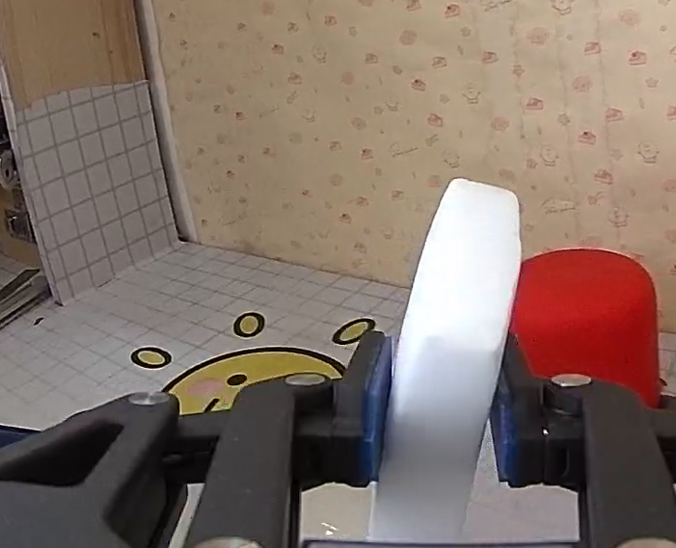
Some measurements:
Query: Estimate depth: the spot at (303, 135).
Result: 514 millimeters
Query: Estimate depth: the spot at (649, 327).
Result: 298 millimeters
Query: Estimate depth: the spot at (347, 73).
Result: 466 millimeters
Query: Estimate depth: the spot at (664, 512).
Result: 63 millimeters
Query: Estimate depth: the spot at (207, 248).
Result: 633 millimeters
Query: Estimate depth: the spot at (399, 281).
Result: 522 millimeters
